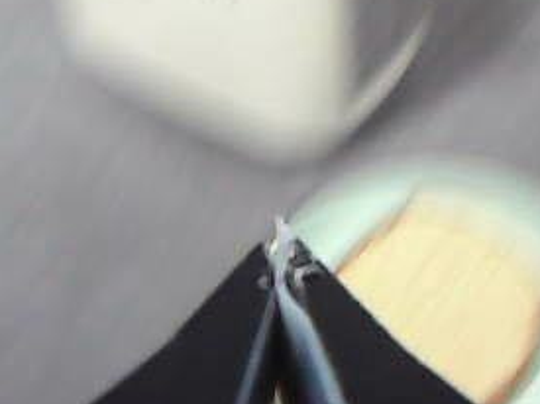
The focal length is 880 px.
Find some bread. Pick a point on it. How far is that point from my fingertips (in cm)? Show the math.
Where the fingertips would meet: at (279, 265), depth ≈ 13.4 cm
Bread: at (446, 279), depth ≈ 48.2 cm
Ahead = object depth - fingertip depth = 48.2 - 13.4 = 34.8 cm
Right of the fingertips ≈ 9.0 cm
Down from the fingertips ≈ 7.5 cm
Total distance = √(ahead² + right² + down²) = √(34.8² + 9.0² + 7.5²) = 36.7 cm
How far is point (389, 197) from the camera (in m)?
0.550
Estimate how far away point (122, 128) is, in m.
0.613
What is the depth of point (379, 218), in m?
0.523
